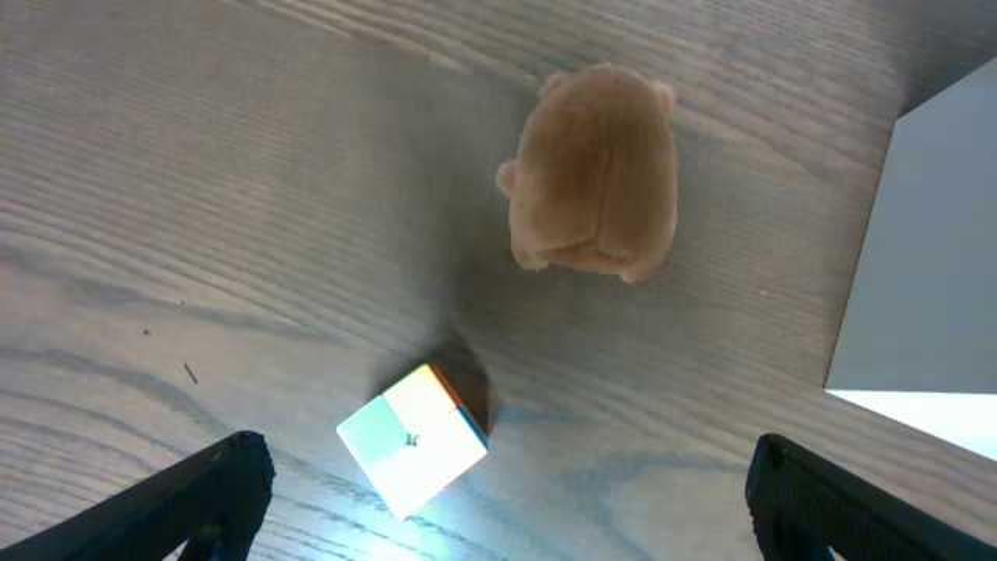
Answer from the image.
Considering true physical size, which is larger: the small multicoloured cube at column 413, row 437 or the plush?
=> the plush
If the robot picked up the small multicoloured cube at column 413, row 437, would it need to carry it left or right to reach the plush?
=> right
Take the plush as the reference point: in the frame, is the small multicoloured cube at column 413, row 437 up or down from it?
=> down
